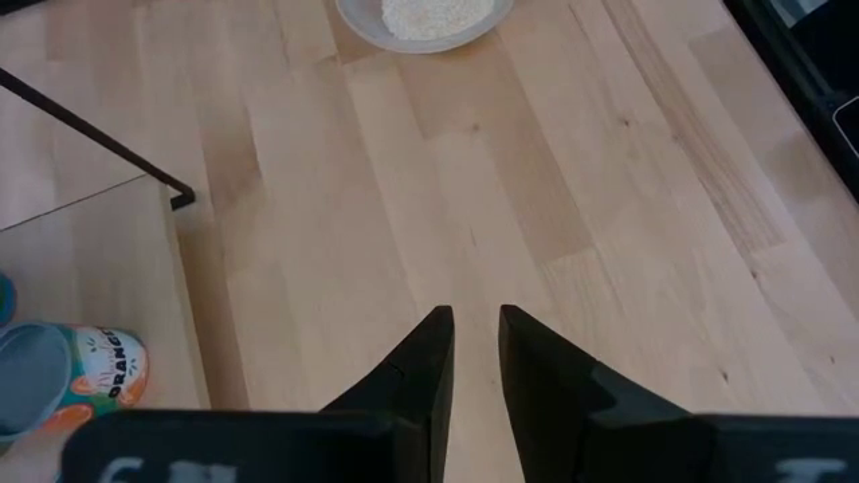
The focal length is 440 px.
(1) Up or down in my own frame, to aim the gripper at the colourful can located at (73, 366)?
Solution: down
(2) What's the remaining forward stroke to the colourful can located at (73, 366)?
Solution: 102mm
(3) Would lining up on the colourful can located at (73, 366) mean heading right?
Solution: nope
